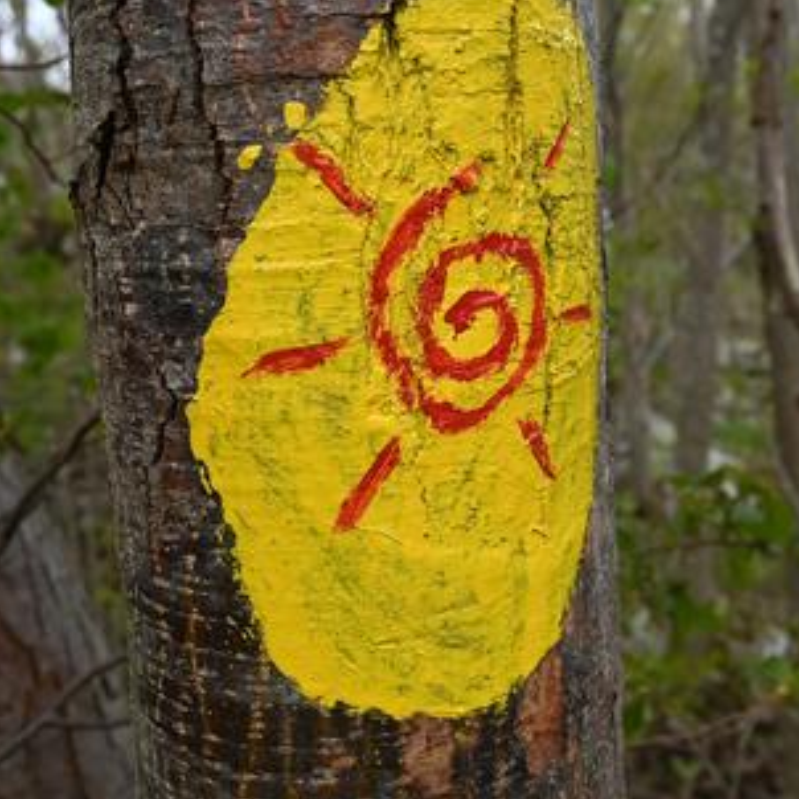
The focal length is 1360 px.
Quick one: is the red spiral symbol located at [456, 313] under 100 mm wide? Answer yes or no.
yes
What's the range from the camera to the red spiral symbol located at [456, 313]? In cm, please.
~43.8 cm
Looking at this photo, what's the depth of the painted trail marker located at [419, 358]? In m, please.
~0.436 m
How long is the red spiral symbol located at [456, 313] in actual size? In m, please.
~0.082 m
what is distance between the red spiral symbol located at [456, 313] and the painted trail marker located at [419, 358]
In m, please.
~0.019 m
